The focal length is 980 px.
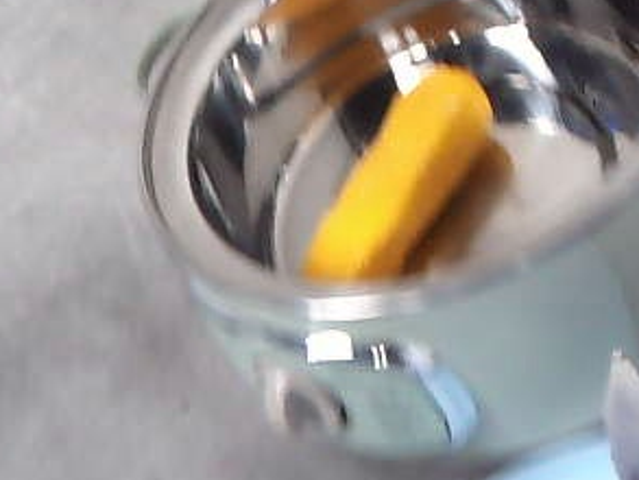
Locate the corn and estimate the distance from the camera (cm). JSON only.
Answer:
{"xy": [400, 177], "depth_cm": 41.9}

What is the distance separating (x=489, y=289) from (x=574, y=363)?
0.058m

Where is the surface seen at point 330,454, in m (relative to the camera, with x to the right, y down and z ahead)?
(0.005, 0.098, 0.454)

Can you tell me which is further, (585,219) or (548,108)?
(548,108)

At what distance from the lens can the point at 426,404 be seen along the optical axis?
349 millimetres

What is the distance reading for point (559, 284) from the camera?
321 mm

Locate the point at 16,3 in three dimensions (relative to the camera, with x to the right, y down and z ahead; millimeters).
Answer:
(-254, -199, 811)

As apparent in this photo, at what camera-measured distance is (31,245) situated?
2.043ft

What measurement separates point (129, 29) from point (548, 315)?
48.2 cm

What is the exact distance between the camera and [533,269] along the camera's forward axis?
314 mm

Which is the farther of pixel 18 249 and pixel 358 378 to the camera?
pixel 18 249

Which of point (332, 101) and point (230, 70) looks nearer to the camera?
point (230, 70)

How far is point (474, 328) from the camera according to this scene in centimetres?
32.7

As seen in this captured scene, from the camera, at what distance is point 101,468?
49.9 cm

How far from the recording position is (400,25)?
471 mm

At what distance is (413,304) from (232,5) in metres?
0.192

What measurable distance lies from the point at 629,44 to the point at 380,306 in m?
0.174

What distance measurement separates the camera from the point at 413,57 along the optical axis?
480 mm
